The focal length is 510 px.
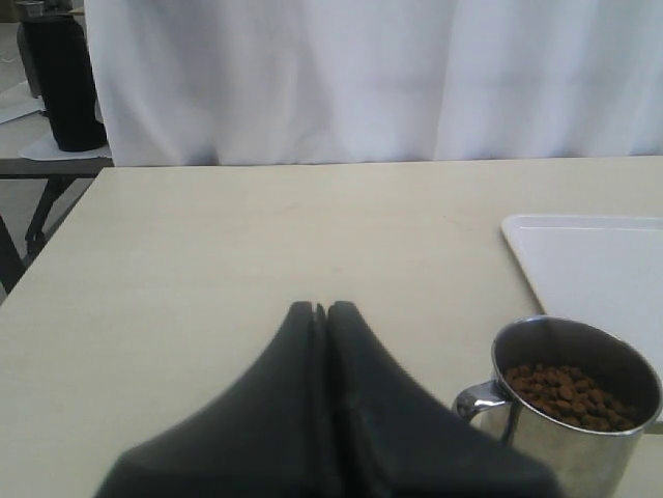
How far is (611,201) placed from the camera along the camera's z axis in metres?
0.577

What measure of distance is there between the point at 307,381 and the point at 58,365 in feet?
1.154

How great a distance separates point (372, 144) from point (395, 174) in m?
0.052

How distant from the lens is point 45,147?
73.0 centimetres

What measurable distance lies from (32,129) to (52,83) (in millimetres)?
145

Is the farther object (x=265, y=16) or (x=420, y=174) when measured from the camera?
(x=420, y=174)

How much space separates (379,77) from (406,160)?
0.117m

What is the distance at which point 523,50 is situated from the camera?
1.973 feet

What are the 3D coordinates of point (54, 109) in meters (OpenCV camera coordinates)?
(-0.376, -0.159, 0.705)

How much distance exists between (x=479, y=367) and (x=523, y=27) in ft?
1.351

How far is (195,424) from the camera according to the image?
0.065m

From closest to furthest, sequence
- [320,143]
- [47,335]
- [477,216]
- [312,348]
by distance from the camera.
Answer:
1. [312,348]
2. [47,335]
3. [477,216]
4. [320,143]

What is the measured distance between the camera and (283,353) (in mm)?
89

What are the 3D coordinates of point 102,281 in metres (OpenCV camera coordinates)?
(-0.199, 0.049, 0.450)

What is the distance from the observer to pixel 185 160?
0.657m

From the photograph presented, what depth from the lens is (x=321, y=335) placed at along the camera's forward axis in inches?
3.92

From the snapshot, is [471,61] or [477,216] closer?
[477,216]

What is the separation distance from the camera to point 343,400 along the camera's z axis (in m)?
0.080

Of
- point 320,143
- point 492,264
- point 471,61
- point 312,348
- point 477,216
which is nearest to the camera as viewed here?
point 312,348

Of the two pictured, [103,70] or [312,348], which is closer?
[312,348]

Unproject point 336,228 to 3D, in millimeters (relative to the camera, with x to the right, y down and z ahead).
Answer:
(7, 3, 527)

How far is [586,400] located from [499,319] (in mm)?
134

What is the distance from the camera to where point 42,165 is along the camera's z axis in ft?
2.287
